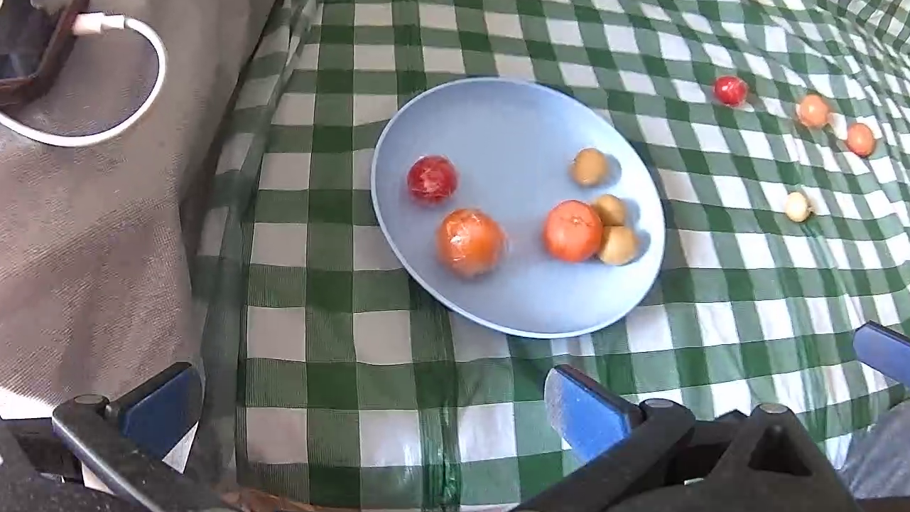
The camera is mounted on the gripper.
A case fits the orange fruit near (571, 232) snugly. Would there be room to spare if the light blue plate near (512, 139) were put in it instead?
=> No.
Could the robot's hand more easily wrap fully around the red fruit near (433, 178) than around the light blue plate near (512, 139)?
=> Yes.
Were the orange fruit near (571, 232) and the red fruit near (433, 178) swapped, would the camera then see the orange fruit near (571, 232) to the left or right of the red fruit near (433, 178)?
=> Left.
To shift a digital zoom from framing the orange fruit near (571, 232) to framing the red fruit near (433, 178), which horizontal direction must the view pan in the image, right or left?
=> Left.
